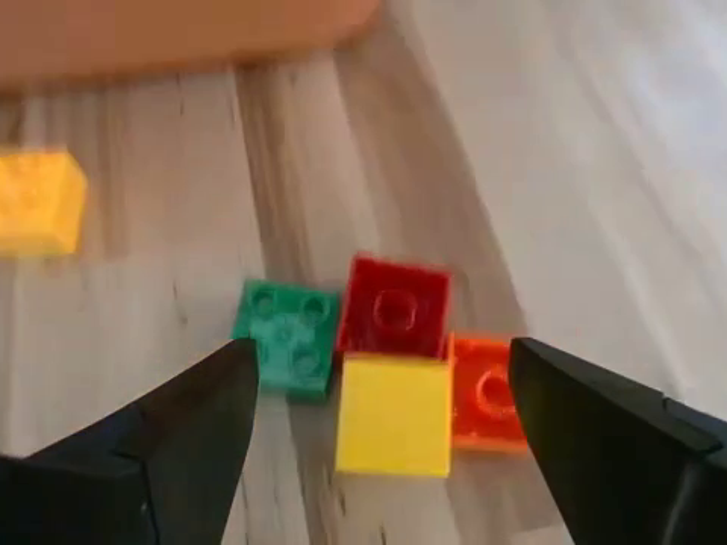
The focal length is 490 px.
Query: Suppose the planner flips the frame vertically. Which side, right or left, holds the small orange block at (x=486, y=424)? Format: JSON
Result: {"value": "right"}
Query: Which edge of the photo, right or left, is the small orange block at (x=486, y=424) nearer to? Format: JSON
Result: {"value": "right"}
